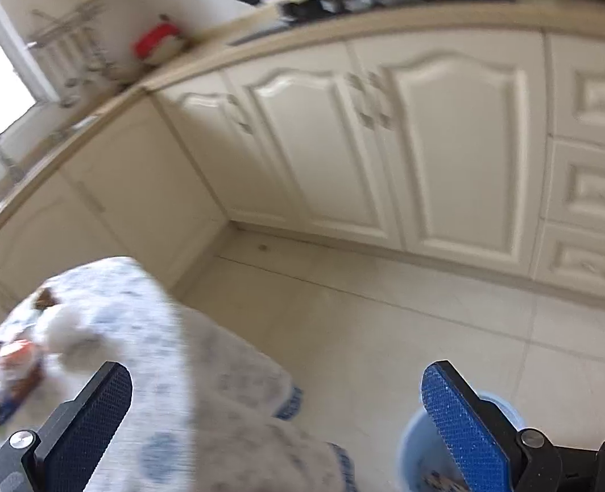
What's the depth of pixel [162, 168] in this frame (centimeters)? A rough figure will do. 121
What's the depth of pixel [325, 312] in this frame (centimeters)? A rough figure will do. 111
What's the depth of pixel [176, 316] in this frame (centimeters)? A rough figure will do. 31
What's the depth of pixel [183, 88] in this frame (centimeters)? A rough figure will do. 101
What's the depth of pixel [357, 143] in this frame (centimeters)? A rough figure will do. 86
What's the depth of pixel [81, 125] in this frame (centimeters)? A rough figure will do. 106
